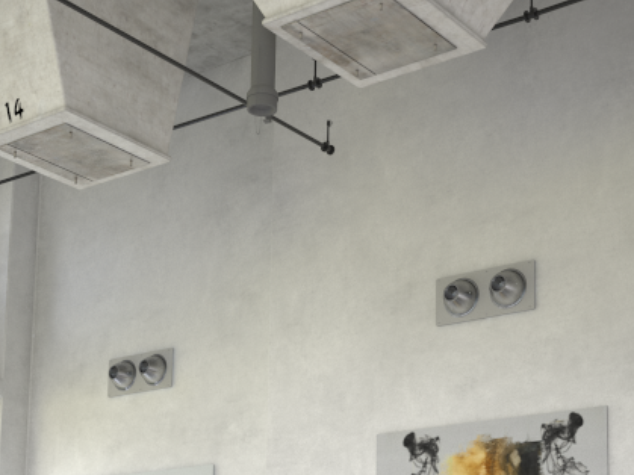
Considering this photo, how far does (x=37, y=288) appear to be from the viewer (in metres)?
17.0

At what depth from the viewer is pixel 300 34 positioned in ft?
31.9

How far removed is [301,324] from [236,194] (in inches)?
90.1

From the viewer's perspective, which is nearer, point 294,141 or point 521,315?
point 521,315

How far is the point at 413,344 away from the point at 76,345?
5253mm

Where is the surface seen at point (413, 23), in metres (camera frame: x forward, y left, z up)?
(9.59, -0.66, 1.43)

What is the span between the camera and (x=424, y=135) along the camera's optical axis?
43.9 ft

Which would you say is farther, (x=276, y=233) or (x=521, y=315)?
(x=276, y=233)

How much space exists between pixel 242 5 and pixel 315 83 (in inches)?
107

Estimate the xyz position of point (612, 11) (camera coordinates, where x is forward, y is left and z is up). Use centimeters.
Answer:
(1250, -261, 195)

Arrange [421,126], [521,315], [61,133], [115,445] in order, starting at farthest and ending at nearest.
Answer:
1. [115,445]
2. [421,126]
3. [521,315]
4. [61,133]

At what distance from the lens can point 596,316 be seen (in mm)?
11669

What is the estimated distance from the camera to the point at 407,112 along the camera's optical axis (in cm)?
1358

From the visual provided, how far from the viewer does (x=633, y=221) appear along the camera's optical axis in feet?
38.5

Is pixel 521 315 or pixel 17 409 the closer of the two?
pixel 521 315

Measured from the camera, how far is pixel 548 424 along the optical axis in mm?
11611

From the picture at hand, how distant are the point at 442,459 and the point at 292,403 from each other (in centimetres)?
193

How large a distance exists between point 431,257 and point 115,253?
16.0ft

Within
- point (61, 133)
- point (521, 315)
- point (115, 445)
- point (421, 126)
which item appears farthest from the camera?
point (115, 445)

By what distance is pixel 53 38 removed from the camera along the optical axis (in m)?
10.7

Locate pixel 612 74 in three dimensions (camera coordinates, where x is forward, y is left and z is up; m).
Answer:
(12.31, -2.59, 1.39)

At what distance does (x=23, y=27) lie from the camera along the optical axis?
1091 centimetres

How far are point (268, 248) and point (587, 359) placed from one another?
14.4 ft
